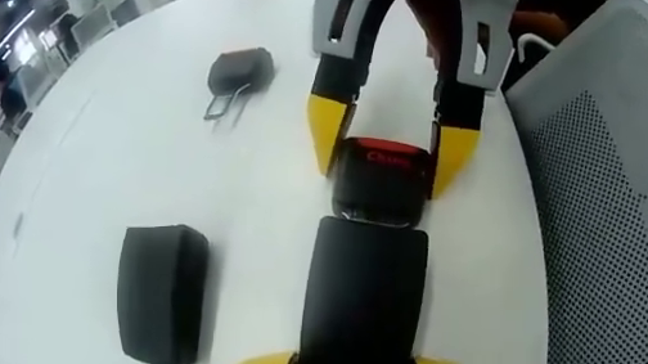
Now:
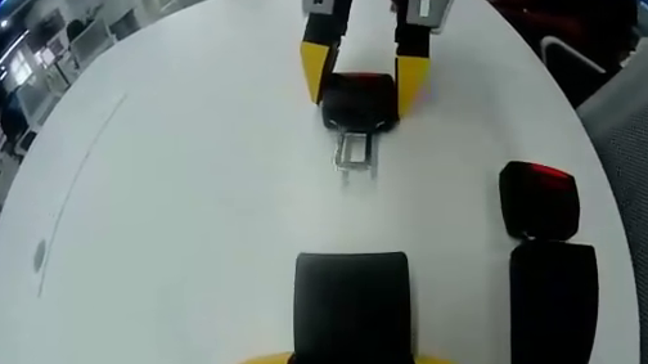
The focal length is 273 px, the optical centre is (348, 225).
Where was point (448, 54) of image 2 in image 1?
hidden
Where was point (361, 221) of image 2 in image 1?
[203, 191]
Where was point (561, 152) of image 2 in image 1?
hidden
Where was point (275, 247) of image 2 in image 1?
[145, 209]
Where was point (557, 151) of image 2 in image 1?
hidden
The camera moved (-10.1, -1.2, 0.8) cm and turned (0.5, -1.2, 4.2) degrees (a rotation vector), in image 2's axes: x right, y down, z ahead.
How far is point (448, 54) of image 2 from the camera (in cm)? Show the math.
Match in image 1: hidden, so can't triangulate
Depth ~ 22.9 cm
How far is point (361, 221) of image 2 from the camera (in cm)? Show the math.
Match in image 1: (203, 191)
Lens distortion: too large to triangulate
Depth ~ 15.5 cm
